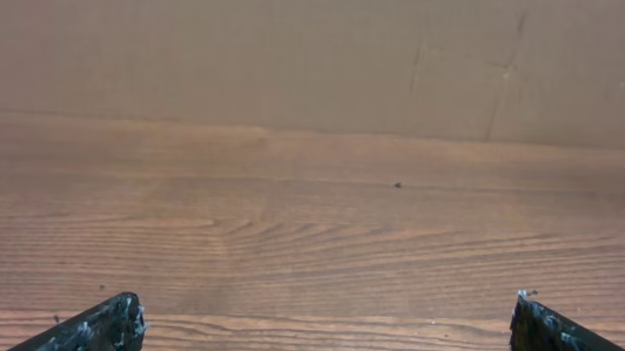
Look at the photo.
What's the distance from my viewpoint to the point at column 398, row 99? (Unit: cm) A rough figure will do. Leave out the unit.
61
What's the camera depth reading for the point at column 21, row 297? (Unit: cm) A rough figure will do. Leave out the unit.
30
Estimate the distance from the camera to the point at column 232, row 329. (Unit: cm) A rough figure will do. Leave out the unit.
29
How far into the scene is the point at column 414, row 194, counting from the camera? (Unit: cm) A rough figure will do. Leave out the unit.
47
